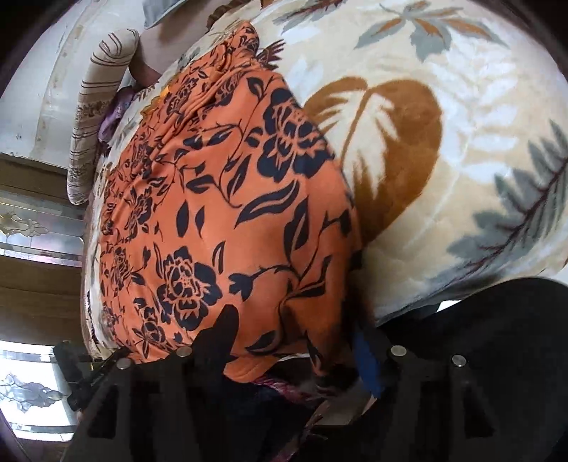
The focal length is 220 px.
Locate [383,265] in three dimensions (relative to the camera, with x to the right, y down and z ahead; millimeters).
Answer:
(49, 8, 104)

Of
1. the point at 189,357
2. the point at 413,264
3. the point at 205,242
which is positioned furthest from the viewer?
the point at 205,242

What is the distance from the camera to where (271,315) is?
12.0cm

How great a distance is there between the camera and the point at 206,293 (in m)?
0.148

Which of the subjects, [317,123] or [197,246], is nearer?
[317,123]

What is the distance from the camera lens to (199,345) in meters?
0.078

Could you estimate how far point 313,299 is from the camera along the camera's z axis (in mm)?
108

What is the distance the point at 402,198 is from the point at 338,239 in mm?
39

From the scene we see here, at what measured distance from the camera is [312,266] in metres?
0.111

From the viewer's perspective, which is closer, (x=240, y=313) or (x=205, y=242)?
(x=240, y=313)

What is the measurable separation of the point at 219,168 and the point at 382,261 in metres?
0.129

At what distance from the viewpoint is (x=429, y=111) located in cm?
8.6

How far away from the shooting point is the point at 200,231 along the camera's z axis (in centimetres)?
15.5

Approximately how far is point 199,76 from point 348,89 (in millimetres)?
230

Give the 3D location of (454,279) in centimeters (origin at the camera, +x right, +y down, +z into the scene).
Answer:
(9.3, 1.6, 9.5)

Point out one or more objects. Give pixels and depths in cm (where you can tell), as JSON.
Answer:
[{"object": "garment", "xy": [220, 198], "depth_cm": 14.6}, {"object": "striped bolster", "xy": [95, 106]}]

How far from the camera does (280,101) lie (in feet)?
0.382
